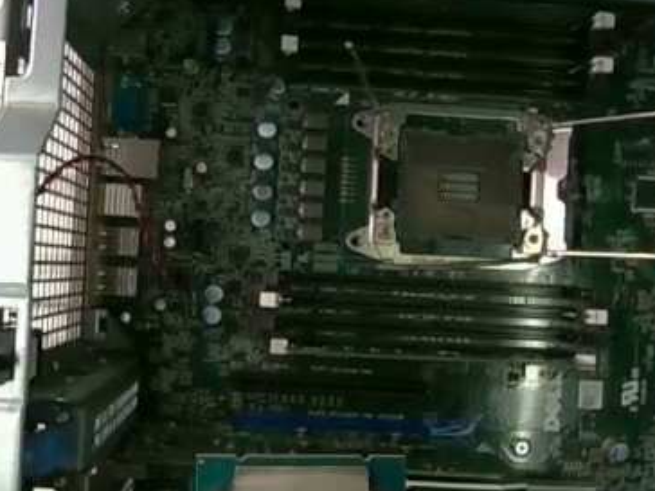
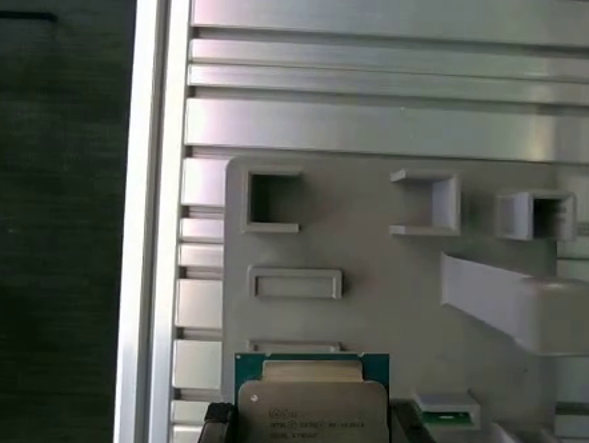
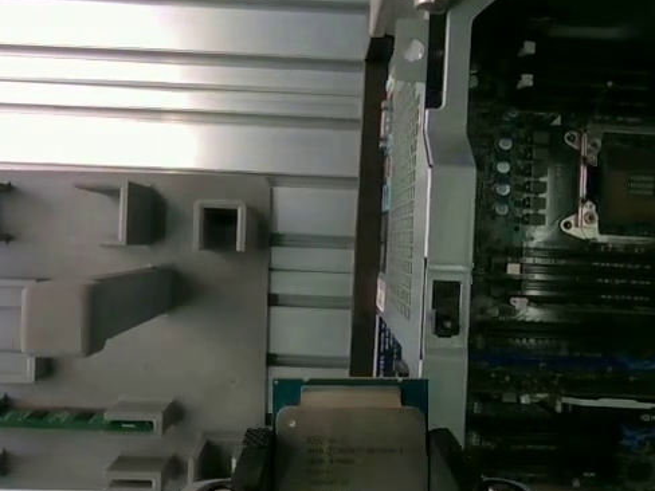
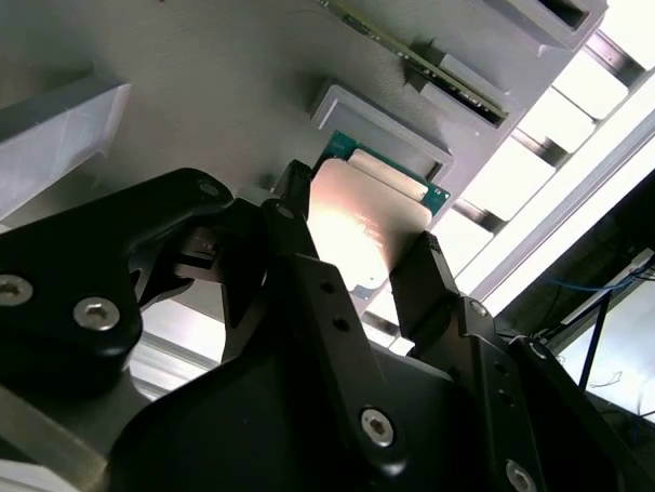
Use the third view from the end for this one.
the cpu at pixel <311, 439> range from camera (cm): 14.5
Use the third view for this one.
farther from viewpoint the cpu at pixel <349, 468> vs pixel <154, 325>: pixel <154, 325>
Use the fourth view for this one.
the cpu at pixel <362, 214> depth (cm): 14.5
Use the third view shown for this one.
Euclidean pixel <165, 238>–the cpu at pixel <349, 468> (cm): 24.1
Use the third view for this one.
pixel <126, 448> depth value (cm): 34.9
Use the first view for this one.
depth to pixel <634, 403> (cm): 34.5
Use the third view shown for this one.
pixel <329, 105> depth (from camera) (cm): 35.2
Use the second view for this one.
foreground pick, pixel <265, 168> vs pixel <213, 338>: pixel <265, 168>
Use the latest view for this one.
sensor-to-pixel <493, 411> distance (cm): 7.9
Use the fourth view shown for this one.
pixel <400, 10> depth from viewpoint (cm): 15.2
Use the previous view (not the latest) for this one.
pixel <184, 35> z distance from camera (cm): 35.1
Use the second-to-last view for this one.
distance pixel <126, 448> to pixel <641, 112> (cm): 39.7
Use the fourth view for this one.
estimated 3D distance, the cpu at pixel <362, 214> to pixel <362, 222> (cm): 0.3
